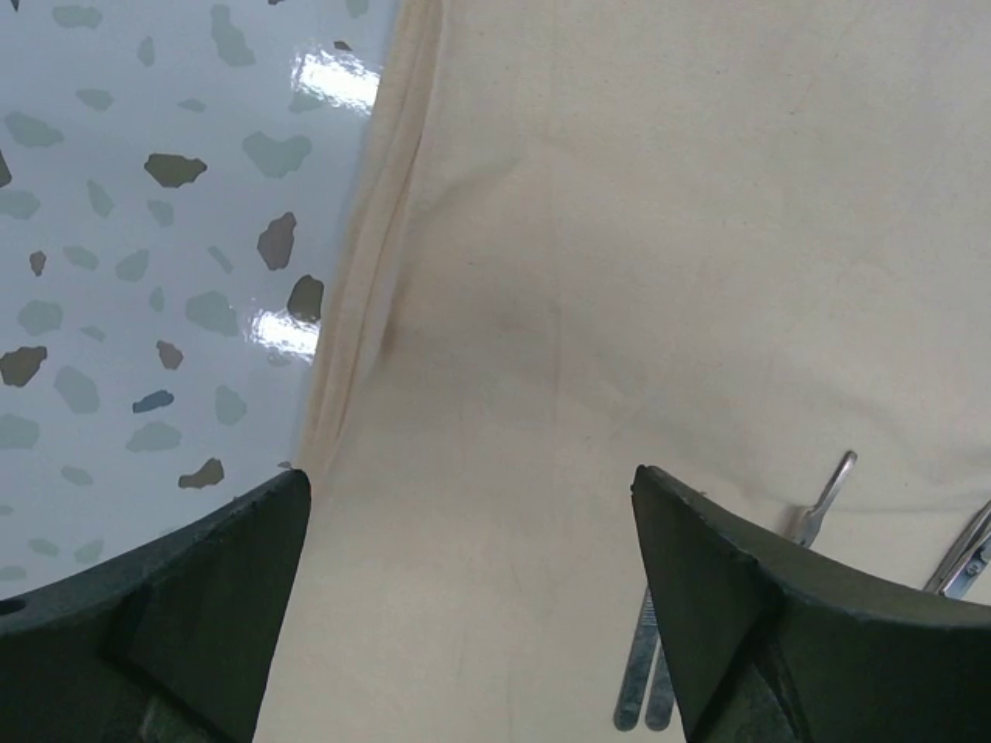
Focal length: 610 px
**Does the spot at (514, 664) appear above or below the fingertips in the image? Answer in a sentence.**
In the image, the spot at (514, 664) is below the fingertips.

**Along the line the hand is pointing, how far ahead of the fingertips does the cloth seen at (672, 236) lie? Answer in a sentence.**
In the pointing direction, the distance still to close between the jaws and the cloth seen at (672, 236) is 10.0 cm.

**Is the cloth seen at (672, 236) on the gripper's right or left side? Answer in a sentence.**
The cloth seen at (672, 236) is positioned to the gripper's right.

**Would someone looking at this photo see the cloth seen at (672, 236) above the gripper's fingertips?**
Yes.

